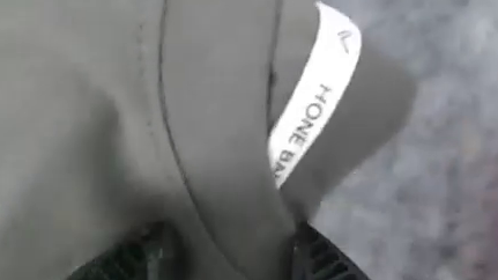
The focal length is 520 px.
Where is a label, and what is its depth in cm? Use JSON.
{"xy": [311, 99], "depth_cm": 12.1}
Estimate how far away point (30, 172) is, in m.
0.117
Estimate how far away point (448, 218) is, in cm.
13.4
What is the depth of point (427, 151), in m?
0.130
